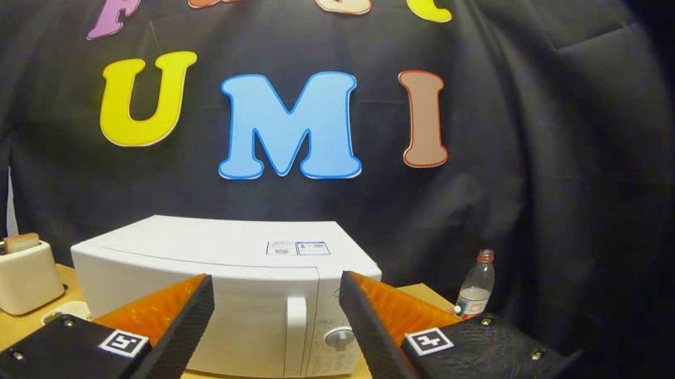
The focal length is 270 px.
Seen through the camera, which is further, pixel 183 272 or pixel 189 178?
pixel 189 178

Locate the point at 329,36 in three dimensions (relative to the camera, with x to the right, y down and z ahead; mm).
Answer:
(-1, -485, 653)

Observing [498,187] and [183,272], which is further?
[498,187]

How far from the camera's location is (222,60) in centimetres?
61.1

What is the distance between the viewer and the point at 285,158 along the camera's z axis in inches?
25.35

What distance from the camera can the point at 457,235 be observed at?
27.58 inches

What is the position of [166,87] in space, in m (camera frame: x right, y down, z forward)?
(-0.448, -0.315, 0.580)

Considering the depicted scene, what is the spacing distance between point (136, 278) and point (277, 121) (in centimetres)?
51.9

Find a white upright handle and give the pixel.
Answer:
[295, 336]

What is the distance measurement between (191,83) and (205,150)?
22.1cm

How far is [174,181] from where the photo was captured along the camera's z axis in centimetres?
59.7

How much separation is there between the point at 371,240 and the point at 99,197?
752mm

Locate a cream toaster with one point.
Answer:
(17, 275)

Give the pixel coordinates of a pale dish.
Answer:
[69, 307]

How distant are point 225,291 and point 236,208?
1.363 ft

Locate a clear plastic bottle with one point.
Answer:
(476,285)

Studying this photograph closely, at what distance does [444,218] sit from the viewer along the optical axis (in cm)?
69.4

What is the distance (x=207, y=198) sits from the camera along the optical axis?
0.618 meters

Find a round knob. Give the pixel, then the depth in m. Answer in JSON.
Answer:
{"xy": [339, 337], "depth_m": 0.279}

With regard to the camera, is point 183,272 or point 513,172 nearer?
point 183,272

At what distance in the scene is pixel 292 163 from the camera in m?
0.650

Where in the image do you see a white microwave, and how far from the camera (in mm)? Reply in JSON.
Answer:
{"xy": [226, 296], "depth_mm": 247}

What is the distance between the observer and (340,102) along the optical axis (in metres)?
0.658
